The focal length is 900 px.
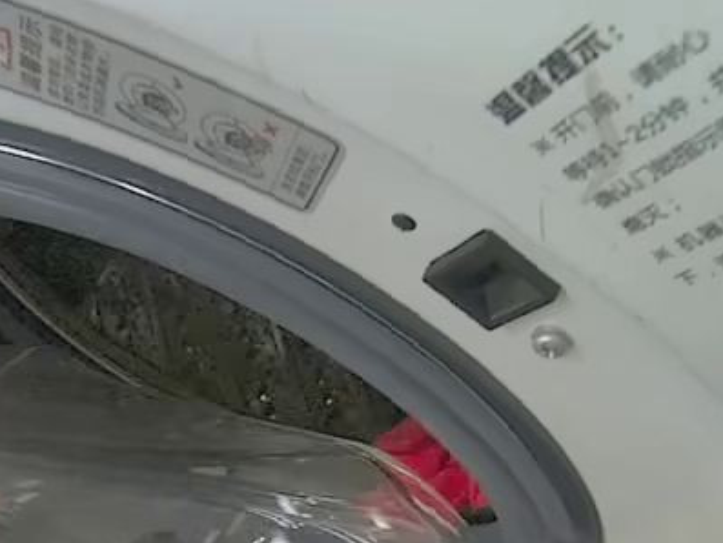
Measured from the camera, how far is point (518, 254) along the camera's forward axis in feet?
0.62

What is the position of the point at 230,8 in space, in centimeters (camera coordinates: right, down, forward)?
(-1.9, -3.7, 13.9)

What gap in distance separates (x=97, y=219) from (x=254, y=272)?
0.136 ft

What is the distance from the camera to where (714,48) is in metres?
0.12

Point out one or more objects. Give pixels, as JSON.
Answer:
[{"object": "clothes", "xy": [430, 461]}]

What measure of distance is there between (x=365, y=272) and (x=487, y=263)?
0.03 meters

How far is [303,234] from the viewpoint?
0.21 metres

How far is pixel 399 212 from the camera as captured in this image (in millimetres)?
192

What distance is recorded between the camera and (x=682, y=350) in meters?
0.16

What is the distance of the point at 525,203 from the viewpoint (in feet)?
0.48

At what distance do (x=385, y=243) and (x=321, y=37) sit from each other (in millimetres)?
71

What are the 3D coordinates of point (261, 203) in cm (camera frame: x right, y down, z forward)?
(-2.2, -1.4, 20.5)

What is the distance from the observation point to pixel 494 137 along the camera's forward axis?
140mm

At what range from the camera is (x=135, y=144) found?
0.20 meters
